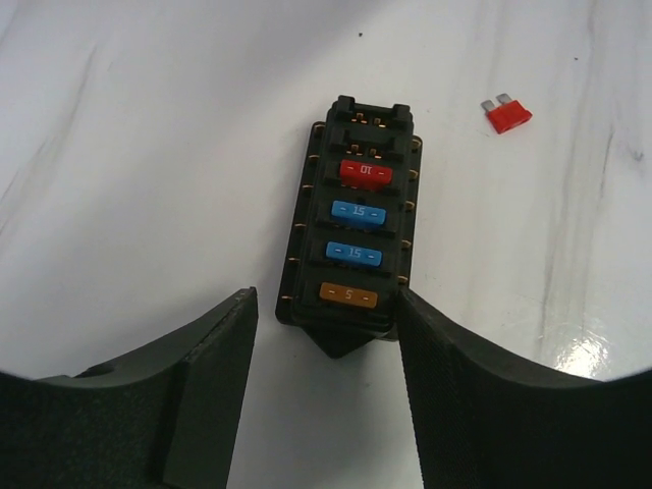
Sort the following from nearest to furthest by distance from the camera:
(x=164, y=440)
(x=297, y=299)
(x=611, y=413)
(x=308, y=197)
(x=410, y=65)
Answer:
(x=611, y=413), (x=164, y=440), (x=297, y=299), (x=308, y=197), (x=410, y=65)

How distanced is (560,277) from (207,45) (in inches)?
8.10

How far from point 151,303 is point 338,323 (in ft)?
0.263

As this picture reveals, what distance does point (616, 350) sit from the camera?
0.165m

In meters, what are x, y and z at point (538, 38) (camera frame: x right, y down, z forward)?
(0.116, -0.114, 0.216)

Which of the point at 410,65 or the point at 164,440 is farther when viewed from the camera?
the point at 410,65

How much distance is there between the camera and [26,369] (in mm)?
155

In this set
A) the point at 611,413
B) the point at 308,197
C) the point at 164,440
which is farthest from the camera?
the point at 308,197

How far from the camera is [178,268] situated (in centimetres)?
17.0

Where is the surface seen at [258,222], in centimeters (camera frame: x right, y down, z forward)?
(-3.0, -1.1, 17.8)

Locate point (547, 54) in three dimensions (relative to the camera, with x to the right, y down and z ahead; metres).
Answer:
(0.119, -0.103, 0.212)

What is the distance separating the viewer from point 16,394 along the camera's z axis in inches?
1.52

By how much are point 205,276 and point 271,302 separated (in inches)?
1.20

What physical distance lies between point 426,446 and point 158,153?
165 millimetres

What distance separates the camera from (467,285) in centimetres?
17.2

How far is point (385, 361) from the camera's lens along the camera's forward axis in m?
0.161

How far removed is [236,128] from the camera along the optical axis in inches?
7.55

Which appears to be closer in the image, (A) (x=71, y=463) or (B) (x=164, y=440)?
(A) (x=71, y=463)

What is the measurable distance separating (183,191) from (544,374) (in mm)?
160

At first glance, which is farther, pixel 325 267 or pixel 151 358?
pixel 325 267

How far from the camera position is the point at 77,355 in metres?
0.158

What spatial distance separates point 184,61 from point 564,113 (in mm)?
195

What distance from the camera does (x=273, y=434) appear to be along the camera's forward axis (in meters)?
0.151
